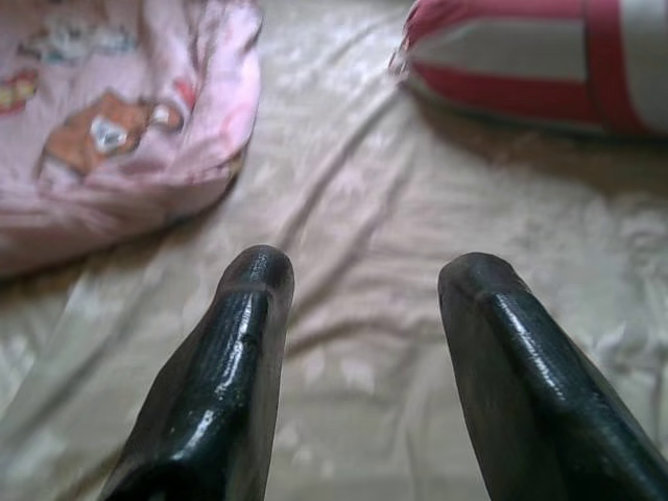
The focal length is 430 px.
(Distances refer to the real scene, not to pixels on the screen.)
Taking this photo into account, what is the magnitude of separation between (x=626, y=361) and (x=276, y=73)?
2.283ft

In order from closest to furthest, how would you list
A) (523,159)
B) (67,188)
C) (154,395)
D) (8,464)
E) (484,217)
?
1. (154,395)
2. (8,464)
3. (67,188)
4. (484,217)
5. (523,159)

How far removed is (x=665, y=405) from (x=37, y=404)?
557 mm

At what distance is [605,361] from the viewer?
407 mm

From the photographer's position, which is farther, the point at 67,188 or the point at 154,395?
the point at 67,188

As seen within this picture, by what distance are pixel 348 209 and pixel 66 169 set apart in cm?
35.6

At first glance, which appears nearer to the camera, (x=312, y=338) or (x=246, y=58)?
(x=312, y=338)

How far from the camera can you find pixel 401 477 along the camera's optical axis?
1.098 feet

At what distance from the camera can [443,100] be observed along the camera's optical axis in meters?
0.706

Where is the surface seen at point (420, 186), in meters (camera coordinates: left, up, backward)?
(-0.118, 0.088, -0.587)

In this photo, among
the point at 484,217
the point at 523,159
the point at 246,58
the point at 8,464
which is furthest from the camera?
the point at 246,58

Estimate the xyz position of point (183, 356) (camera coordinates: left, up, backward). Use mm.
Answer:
(23, -16, -64)

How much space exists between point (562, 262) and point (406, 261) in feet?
0.625

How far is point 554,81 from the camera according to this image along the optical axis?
60.7 cm

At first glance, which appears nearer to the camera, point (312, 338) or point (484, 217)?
point (312, 338)

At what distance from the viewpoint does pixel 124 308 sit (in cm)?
42.2

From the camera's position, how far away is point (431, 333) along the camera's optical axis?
0.424 metres

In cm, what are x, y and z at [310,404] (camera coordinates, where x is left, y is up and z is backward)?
(2.3, -13.7, -37.0)

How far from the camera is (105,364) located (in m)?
0.382

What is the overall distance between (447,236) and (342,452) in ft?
0.946

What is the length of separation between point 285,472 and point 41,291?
30.8 centimetres

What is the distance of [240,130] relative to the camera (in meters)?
0.584

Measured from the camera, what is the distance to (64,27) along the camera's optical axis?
0.796 meters
